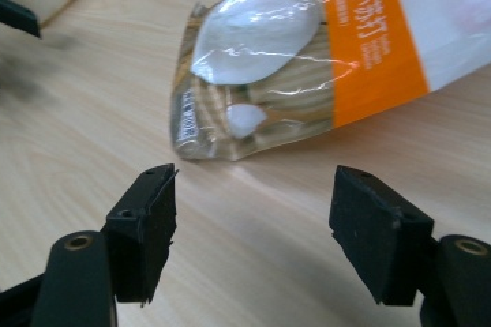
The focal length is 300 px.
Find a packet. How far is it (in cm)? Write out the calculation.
Position in the image: (296, 66)
Edges: (175, 80), (454, 80)
Size in the image = 454 - 175 = 279 px
Actual size ≈ 15.9 cm
Depth = focal length × actual size / size in the image = 300 × 15.9 / 279 = 17.1 cm
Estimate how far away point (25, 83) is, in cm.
30.1
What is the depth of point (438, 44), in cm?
12.6
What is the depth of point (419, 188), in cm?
13.6
